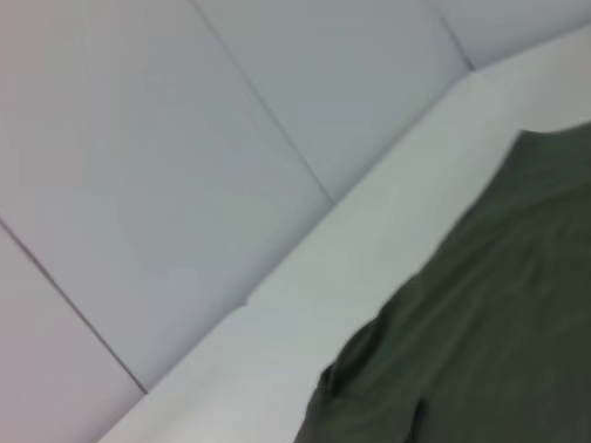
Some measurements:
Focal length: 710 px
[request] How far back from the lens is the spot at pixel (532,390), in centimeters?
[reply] 43.2 cm
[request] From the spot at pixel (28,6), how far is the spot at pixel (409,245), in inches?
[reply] 20.5 in
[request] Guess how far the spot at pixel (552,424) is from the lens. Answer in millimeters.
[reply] 398 mm
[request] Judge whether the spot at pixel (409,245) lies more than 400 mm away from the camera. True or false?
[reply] true
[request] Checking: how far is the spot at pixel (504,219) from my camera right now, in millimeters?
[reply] 647 mm
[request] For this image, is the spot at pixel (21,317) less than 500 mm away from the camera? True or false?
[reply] false
